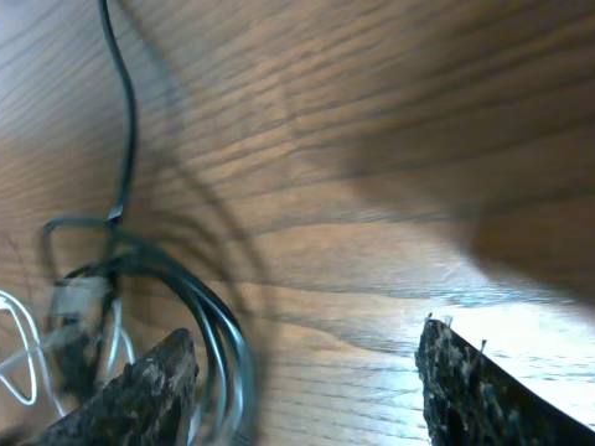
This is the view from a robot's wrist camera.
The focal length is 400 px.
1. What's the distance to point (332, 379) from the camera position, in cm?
Its depth is about 15.2 centimetres.
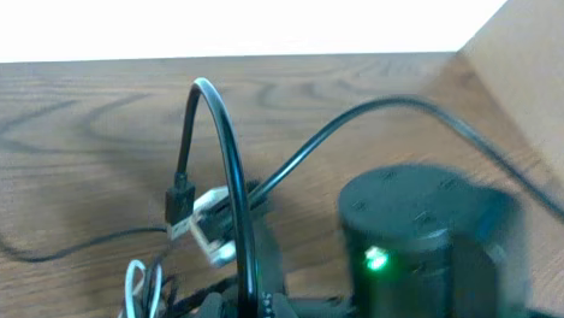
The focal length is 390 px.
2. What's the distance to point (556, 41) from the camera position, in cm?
Its depth is about 75.2 centimetres.
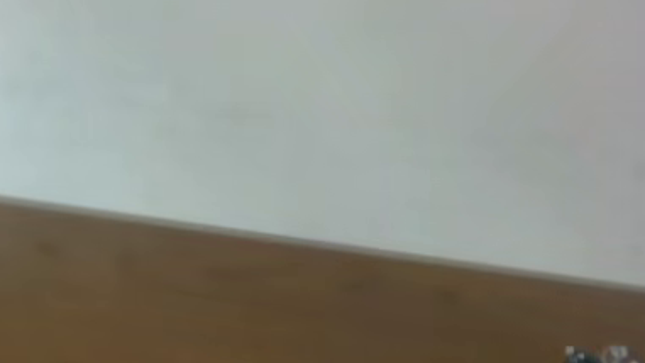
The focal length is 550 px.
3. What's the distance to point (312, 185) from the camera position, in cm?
Its depth is about 63.0 centimetres.
